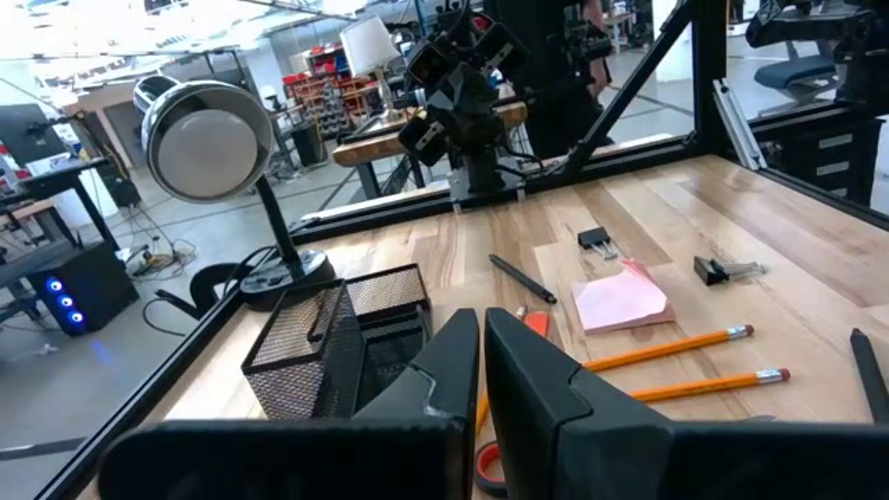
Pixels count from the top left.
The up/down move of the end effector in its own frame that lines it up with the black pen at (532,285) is 13 centimeters down.
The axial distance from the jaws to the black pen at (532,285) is 33 centimeters.
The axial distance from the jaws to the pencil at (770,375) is 15 centimeters.
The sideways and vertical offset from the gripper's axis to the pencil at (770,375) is 20 centimeters right and 12 centimeters down.
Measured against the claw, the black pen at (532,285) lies right.
